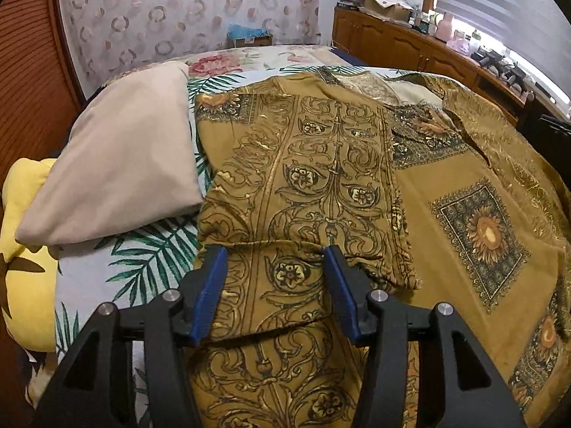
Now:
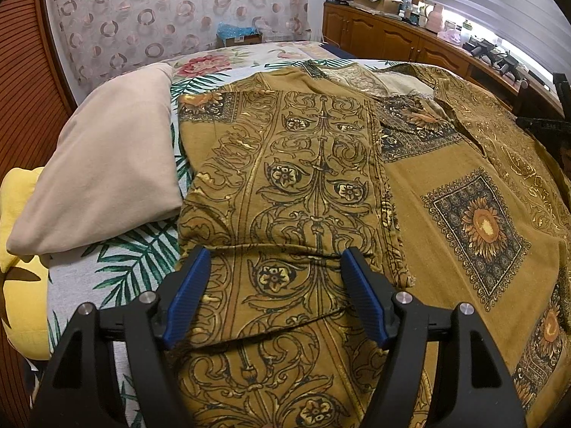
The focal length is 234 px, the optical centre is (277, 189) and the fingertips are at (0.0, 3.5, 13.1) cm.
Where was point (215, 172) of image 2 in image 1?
[235, 171]
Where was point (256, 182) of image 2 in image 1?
[275, 182]
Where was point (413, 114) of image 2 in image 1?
[423, 124]
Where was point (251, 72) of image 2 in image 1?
[267, 75]
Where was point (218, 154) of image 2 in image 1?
[238, 154]
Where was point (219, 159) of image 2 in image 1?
[239, 158]
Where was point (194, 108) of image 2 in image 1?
[212, 108]
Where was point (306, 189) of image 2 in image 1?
[322, 191]
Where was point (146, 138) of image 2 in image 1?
[167, 135]
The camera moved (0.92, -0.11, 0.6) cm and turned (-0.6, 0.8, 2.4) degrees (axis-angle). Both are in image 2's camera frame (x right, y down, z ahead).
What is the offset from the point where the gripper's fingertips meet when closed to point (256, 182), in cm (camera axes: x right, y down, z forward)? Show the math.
Match in image 1: (275, 182)
Lens distortion: too large to triangulate
Depth by eye ~ 14.3 cm
Right of the camera = (x - centre x) * depth / focal length = (256 - 277) * 14.3 / 234 = -1.3 cm
Down from the camera = (y - centre y) * depth / focal length = (182 - 189) * 14.3 / 234 = -0.4 cm
Offset = (right, down, depth) - fingertips = (-1.3, -0.4, 14.3) - (0.0, 3.5, 13.1) = (-1.3, -3.9, 1.2) cm
Is that point where the fingertips would close? no
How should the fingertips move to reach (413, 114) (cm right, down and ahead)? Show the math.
Match in image 1: (423, 124)
Lens distortion: too large to triangulate
Depth by eye ~ 20.8 cm
Right of the camera ~ 14.4 cm
Down from the camera ~ -7.9 cm
Offset = (right, down, depth) - fingertips = (14.4, -7.9, 20.8) - (0.0, 3.5, 13.1) = (14.4, -11.4, 7.7) cm
Is that point where the fingertips would close? no
